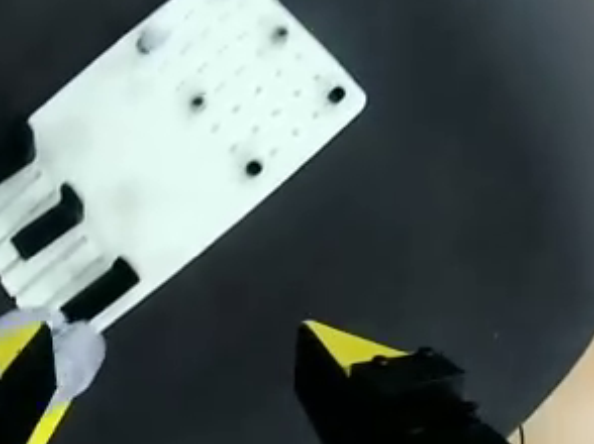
**From the camera, how far is the spot at <207, 327>?**
About 29.4 cm

**Check which of the spot at <188, 231> and the spot at <536, 138> is farther from the camera.**
The spot at <536, 138>

**Estimate how far from the lens the spot at <285, 287> is.**
About 30.4 cm

**From the camera, how far is the spot at <500, 412>?**
About 33.8 cm

**Compute the depth of the spot at <207, 311> in camera coordinates.**
About 29.4 cm

